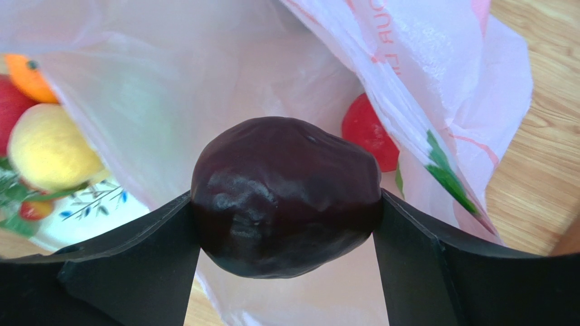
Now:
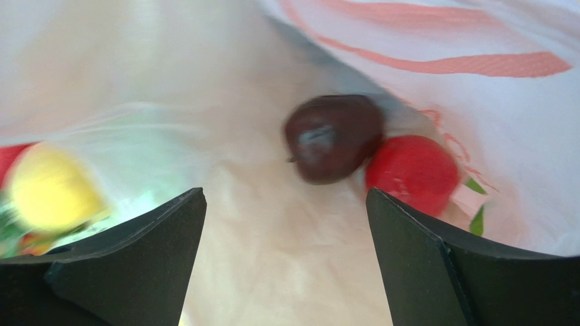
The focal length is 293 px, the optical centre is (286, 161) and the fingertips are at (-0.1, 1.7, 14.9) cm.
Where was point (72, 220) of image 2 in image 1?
[73, 177]
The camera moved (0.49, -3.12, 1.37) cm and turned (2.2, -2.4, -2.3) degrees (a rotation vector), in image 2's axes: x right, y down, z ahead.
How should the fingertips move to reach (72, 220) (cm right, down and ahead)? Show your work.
In image 1: (73, 177)
Lens distortion: small
Corrected for the turn = (73, 177) rotated by (-2.2, 2.4, 2.3) degrees = (90, 180)
Parallax in y = 180 - 220 = -40 px
Pixels from centre = 180 - 161 = 19 px
Depth = (focal length * move down - pixels from centre * move ahead) / parallax = (293 * (-3.12) - 19 * 1.37) / (-40) = (-914.16 - 26.03) / (-40) = -940.19 / (-40) = 23.5 cm
Right of the camera ≈ -17.4 cm
Down from the camera ≈ 4.8 cm
Offset = (right, down, depth) - fingertips = (-17.4, 4.8, 23.5) - (-0.1, 1.7, 14.9) = (-17.3, 3.1, 8.6) cm
Between the fingers? no
